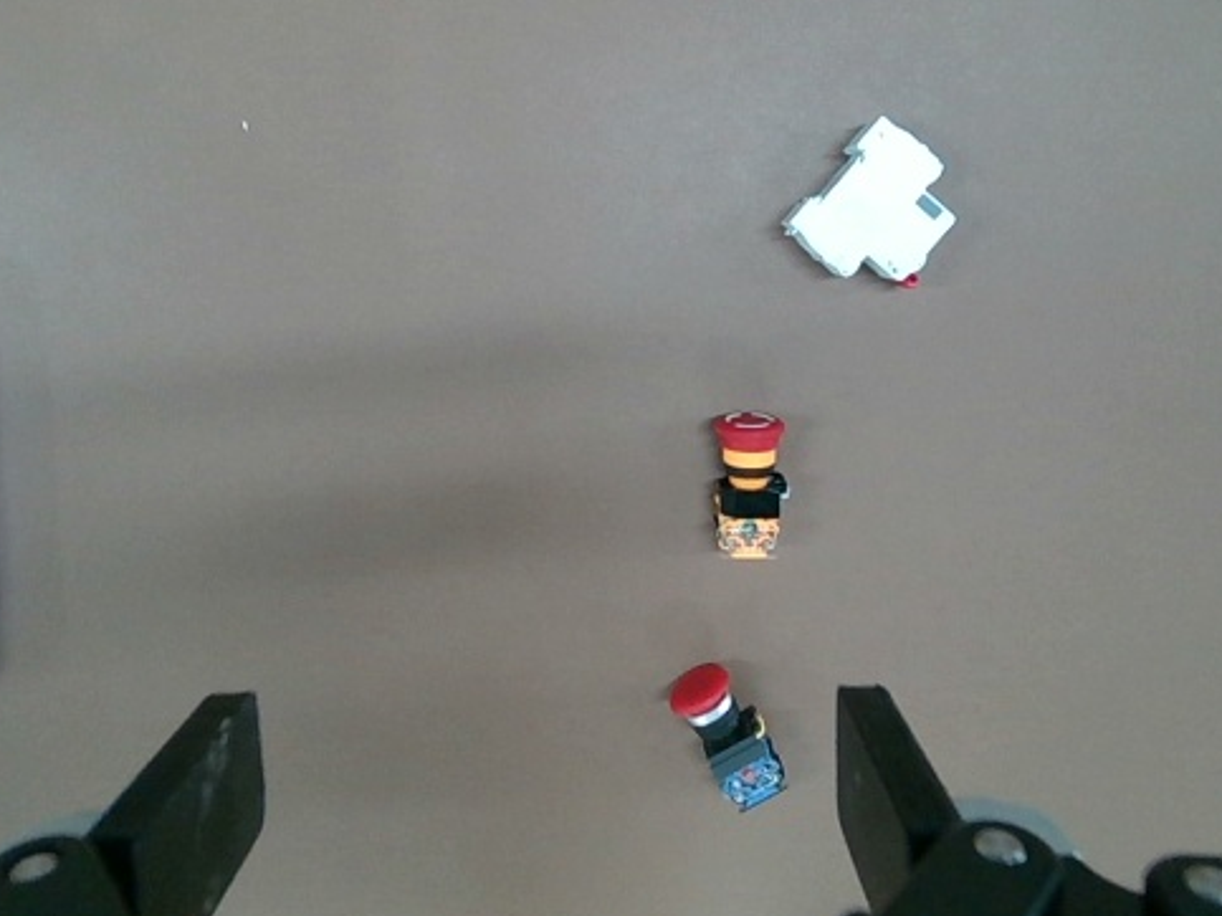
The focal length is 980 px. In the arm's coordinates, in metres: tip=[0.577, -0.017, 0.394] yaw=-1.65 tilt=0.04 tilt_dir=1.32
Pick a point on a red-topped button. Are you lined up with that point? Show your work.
Red-topped button: pixel (745, 428)
Where the gripper would land: (617, 379)
Offset right in the picture ≈ 0.070 m
Offset up in the picture ≈ -0.024 m
Picture right, in the arm's axes = (cos(yaw), sin(yaw)) = (cos(-1.65), sin(-1.65)) = (-0.079, -0.997)
Picture up, in the arm's axes = (-sin(yaw), cos(yaw)) = (0.997, -0.079)
Move = offset right * picture right + offset up * picture up = 0.070 * (-0.079, -0.997) + (-0.024) * (0.997, -0.079) = (-0.029, -0.068) m
Goal = tip + move = (0.577, -0.017) + (-0.029, -0.068) = (0.548, -0.085) m
Length of the move = sqrt((-0.029)^2 + (-0.068)^2) = 0.074 m
Lined up (within 0.02 m)? 0.074 >= 0.02, so no
